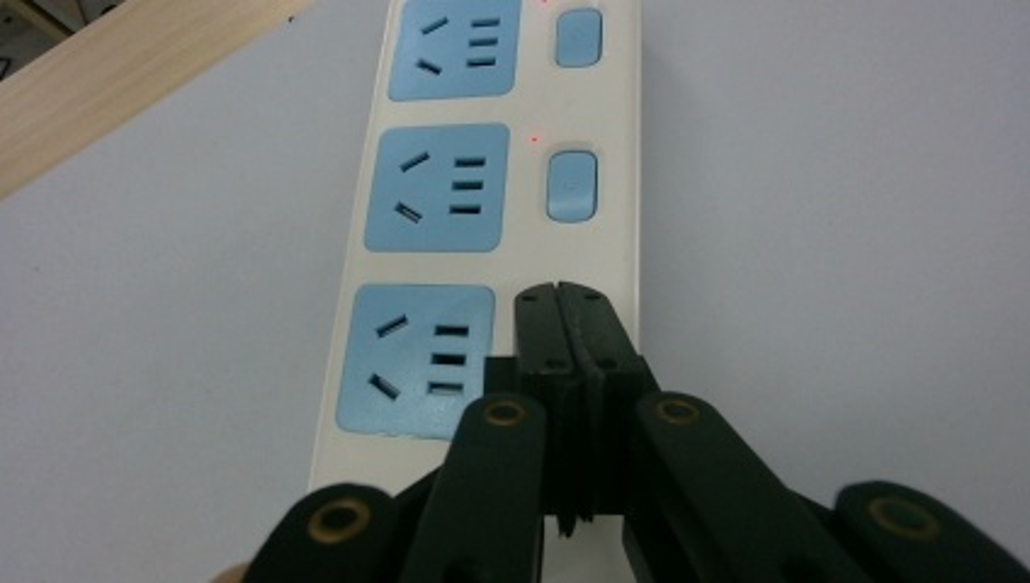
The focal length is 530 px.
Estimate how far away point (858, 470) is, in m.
0.12
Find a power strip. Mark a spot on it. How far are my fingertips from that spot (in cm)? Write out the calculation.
Where the fingertips would meet: pixel (562, 322), depth ≈ 11.2 cm
Power strip: pixel (499, 197), depth ≈ 12.5 cm
Forward = object depth - fingertip depth = 12.5 - 11.2 = 1.3 cm
Right of the fingertips ≈ -1.4 cm
Down from the fingertips ≈ -2.9 cm
Distance = √(forward² + right² + down²) = √(1.3² + (-1.4)² + (-2.9)²) = 3.5 cm
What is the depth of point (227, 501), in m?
0.15
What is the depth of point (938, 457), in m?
0.12
